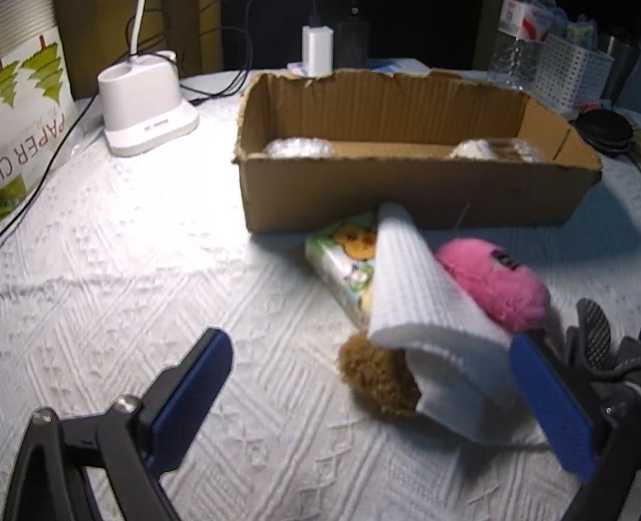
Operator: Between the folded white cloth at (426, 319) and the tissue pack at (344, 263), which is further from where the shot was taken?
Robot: the tissue pack
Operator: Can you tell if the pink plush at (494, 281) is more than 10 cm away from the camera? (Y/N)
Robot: Y
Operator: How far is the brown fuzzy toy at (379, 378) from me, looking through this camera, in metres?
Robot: 0.139 m
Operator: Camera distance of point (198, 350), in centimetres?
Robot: 9.8 cm
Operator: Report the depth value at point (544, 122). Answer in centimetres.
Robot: 25.1 cm
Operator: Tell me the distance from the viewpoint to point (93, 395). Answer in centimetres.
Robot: 15.0 cm
